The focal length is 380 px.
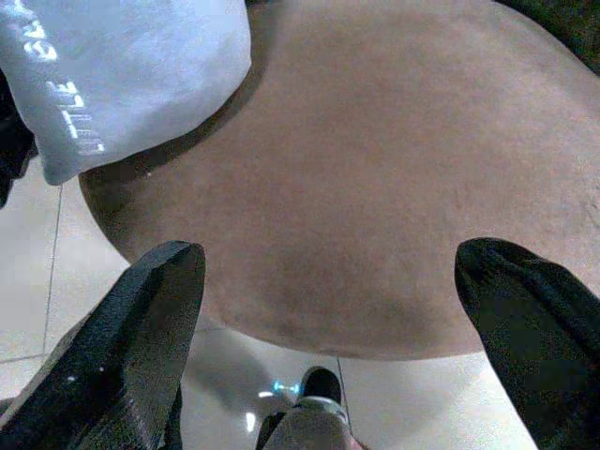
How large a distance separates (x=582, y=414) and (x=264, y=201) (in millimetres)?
345

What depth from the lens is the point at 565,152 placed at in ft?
1.35

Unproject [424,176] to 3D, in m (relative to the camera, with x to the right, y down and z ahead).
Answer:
(0.130, -0.046, 0.393)

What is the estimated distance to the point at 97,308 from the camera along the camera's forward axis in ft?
0.22

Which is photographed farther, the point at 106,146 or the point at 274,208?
the point at 274,208

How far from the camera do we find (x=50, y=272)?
81.2 centimetres

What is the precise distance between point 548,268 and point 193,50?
12.74 inches

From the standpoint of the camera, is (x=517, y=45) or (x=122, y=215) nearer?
(x=122, y=215)

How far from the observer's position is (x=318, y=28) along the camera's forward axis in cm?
50.9

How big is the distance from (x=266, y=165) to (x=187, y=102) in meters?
0.10

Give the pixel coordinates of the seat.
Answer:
(375, 168)

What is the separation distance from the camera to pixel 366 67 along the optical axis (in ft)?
1.52

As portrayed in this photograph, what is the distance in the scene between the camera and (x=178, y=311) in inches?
3.33

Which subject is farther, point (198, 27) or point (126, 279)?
point (198, 27)

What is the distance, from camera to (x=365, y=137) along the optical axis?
41.3cm

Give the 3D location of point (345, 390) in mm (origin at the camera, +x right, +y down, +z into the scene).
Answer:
(83, 303, 673)

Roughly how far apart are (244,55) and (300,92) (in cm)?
8.1

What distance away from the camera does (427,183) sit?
39.0 cm
